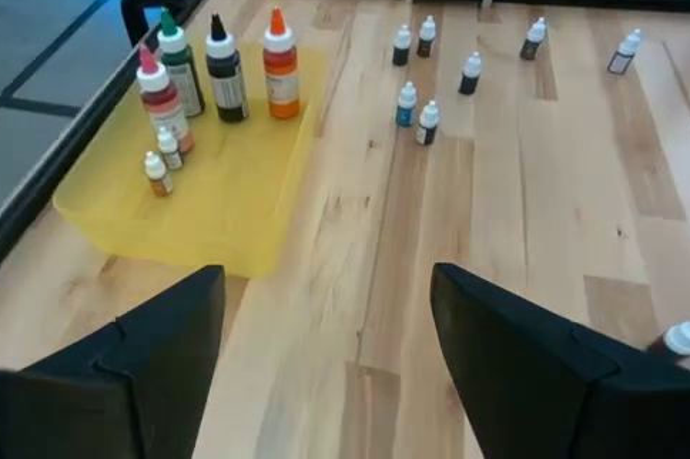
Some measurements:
**Question:** To carry the green-tipped bottle seen at <177, 59> over to the white cap seen at <687, 335>, should the arm head toward the right side of the frame?
**Answer:** yes

**Question:** A mislabeled point sits on the green-tipped bottle seen at <177, 59> although it was supposed to mark the white cap seen at <687, 335>. Is the mistake an offset to the right or left?
**Answer:** left

**Question:** If the items were numbered upward starting from the bottom of the picture, which of the white cap seen at <687, 335> or the green-tipped bottle seen at <177, 59> gets the larger number?
**Answer:** the green-tipped bottle

